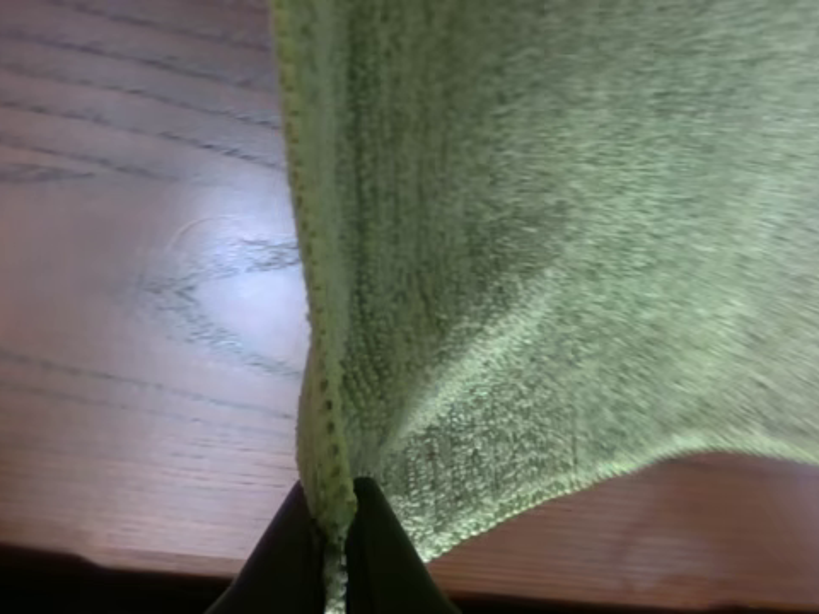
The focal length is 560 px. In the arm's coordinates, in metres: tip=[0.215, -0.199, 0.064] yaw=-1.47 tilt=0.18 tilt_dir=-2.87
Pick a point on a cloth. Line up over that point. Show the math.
Cloth: pixel (582, 164)
Going straight down, the gripper lands at: (319, 268)
Gap right in the image ≈ 0.060 m
Gap up in the image ≈ 0.037 m
Image right, in the arm's axes = (cos(yaw), sin(yaw)) = (cos(-1.47), sin(-1.47)) = (0.101, -0.995)
Image up, in the arm's axes = (-sin(yaw), cos(yaw)) = (0.995, 0.101)
Move = gap right · image right + gap up · image up = 0.060 · (0.101, -0.995) + 0.037 · (0.995, 0.101) = (0.043, -0.056) m
New position = tip + move = (0.215, -0.199) + (0.043, -0.056) = (0.258, -0.255) m
Length of the move = √(0.043² + (-0.056)²) = 0.071 m
Lined up already (within 0.02 m)? 0.071 ≥ 0.02, so no
